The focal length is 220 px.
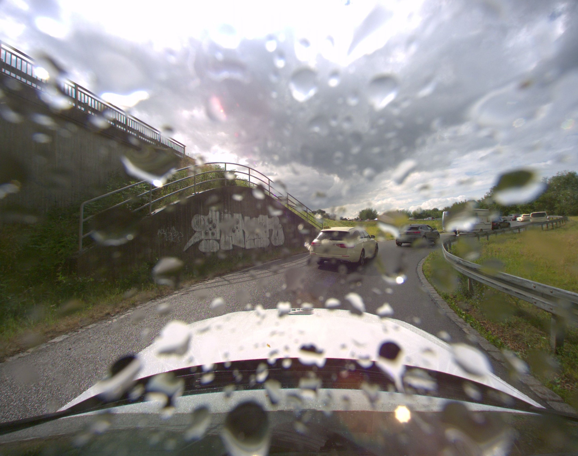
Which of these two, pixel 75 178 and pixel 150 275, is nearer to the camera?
pixel 150 275

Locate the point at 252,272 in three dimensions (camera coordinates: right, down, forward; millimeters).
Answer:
(-1332, 1482, 7025)

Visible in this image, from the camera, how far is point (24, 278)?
492 cm

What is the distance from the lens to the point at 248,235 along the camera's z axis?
1182 cm

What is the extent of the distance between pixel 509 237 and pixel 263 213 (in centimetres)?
1945

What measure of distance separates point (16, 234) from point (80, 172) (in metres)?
3.81

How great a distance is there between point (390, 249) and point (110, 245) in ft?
43.0

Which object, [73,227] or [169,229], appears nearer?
[73,227]

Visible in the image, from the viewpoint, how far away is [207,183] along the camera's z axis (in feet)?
37.9

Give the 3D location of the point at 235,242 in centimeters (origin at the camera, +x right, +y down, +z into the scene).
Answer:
(-291, 81, 1094)

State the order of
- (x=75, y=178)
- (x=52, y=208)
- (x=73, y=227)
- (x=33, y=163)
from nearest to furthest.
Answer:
(x=73, y=227) < (x=33, y=163) < (x=52, y=208) < (x=75, y=178)

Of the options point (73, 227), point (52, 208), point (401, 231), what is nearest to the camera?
point (73, 227)

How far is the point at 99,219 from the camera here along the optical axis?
6.38 metres

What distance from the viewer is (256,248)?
1219 centimetres

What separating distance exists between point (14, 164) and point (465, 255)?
1748cm

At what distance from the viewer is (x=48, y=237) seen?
582 centimetres

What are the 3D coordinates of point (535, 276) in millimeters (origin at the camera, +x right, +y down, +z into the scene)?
(6762, 1379, 6022)

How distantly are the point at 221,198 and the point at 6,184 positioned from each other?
22.2ft

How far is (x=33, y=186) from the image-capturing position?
25.1ft

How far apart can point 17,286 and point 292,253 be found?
29.6 feet

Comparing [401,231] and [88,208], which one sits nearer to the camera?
[88,208]

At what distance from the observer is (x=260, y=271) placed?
23.8ft

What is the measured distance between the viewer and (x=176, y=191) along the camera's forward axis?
9.78 meters
